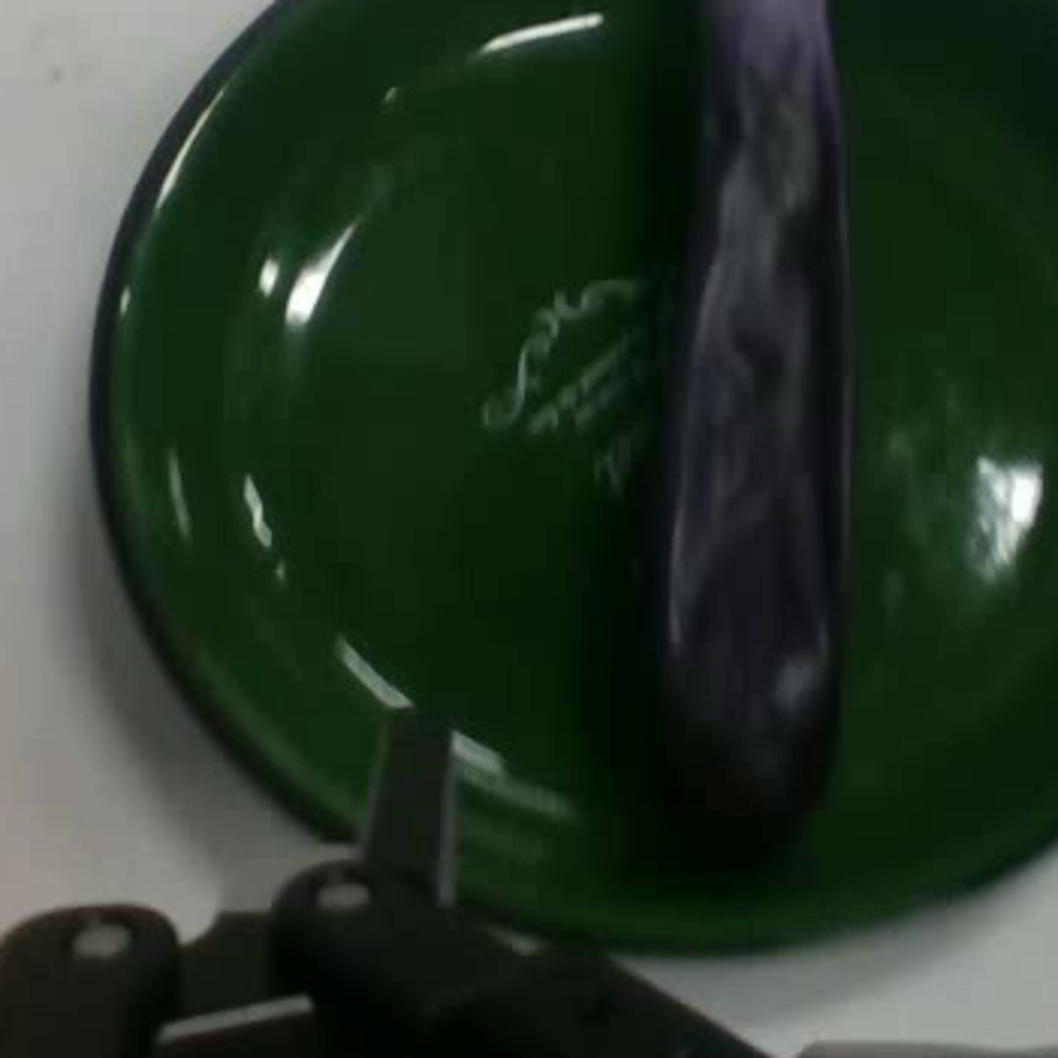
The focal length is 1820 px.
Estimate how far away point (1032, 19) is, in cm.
37.9
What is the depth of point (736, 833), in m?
0.313
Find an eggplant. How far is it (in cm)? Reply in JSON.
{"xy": [758, 441], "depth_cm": 32.0}
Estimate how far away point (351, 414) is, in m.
0.369
